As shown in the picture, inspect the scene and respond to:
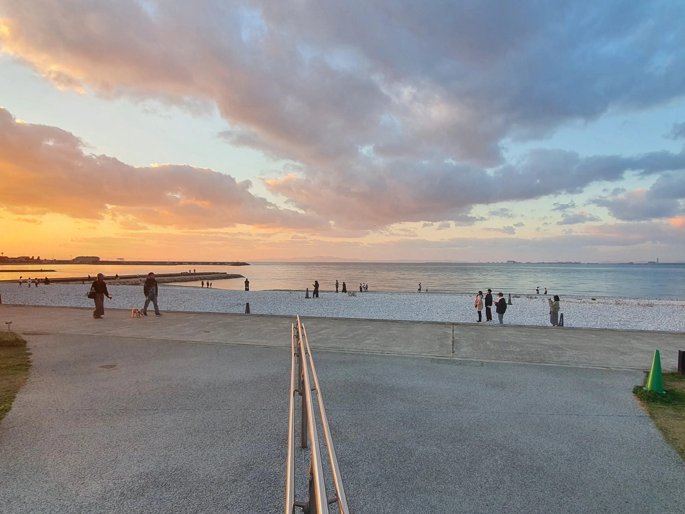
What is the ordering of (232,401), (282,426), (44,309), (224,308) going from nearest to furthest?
(282,426)
(232,401)
(44,309)
(224,308)

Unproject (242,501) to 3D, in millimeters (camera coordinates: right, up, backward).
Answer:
(-901, -2234, -3833)

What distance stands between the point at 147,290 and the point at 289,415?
14.7 metres

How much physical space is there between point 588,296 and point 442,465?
185ft

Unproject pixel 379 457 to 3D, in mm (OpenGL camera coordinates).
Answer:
(422, -2268, -4682)

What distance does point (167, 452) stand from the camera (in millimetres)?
4844

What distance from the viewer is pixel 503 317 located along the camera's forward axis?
25.5 m

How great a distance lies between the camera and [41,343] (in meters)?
11.3

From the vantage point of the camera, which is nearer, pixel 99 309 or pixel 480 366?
pixel 480 366

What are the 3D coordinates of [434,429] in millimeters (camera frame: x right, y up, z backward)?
(1237, -2295, -5466)

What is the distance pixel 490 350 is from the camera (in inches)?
416

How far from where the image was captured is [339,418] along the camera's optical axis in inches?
232

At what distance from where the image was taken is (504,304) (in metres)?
19.3

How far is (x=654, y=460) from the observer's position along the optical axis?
4.62 metres

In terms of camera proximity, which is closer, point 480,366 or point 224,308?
point 480,366

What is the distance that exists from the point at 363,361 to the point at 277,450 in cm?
475

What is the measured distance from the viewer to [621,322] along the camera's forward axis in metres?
24.5

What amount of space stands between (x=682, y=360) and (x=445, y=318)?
16385 mm

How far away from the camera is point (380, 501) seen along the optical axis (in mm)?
3809

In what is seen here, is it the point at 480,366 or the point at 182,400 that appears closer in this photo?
the point at 182,400

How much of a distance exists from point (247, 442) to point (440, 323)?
36.4 ft

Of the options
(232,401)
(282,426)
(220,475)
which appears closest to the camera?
(220,475)

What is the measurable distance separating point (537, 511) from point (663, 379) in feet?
20.4
